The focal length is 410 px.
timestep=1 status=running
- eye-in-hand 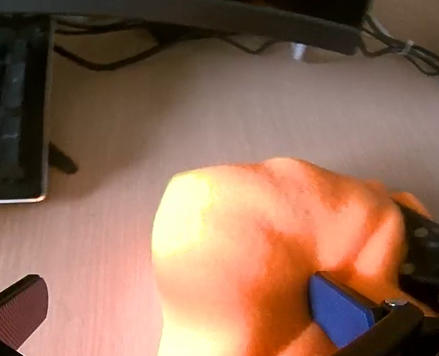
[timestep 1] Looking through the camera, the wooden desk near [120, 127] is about 28.0 cm away.
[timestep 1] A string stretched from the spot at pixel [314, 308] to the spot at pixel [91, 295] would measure 11.5 cm.
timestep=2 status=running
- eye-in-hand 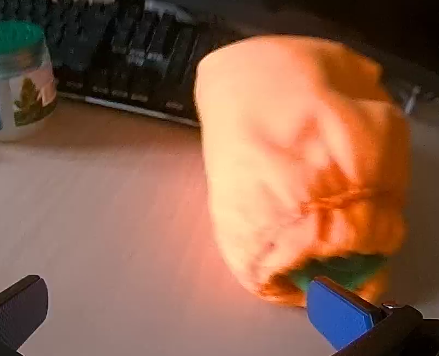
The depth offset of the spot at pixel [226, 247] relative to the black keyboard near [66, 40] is -12.4 cm.
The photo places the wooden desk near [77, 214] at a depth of 26.9 cm.
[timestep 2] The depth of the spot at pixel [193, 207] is 30.0 cm.
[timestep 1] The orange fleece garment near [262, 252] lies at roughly 14.0 cm from the camera.
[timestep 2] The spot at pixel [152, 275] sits 24.8 cm from the camera.
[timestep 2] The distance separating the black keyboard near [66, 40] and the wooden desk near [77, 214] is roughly 19.6 cm.
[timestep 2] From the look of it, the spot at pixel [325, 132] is 23.2 cm from the camera.
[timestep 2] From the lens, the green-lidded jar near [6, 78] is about 26.7 cm away.
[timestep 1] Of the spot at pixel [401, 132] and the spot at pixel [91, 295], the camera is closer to the spot at pixel [91, 295].
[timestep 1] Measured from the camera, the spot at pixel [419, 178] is 31.9 cm away.
